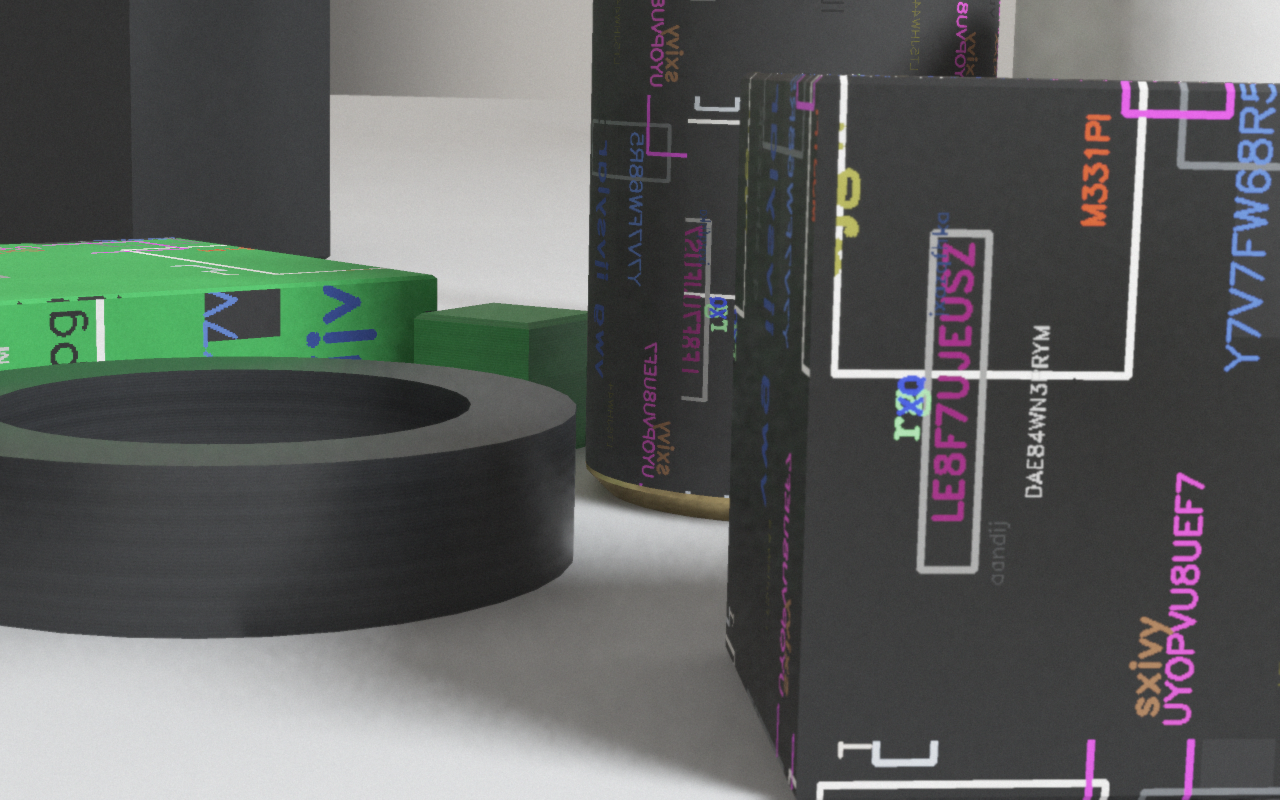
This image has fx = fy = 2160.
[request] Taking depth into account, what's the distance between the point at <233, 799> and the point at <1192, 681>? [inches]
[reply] I'd say 4.1 inches.
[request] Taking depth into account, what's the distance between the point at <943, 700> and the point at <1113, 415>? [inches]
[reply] I'd say 1.4 inches.
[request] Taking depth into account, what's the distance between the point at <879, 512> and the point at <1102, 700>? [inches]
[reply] I'd say 1.3 inches.
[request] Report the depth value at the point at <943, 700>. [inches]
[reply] I'd say 9.2 inches.
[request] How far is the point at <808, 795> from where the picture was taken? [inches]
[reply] 9.2 inches or so.
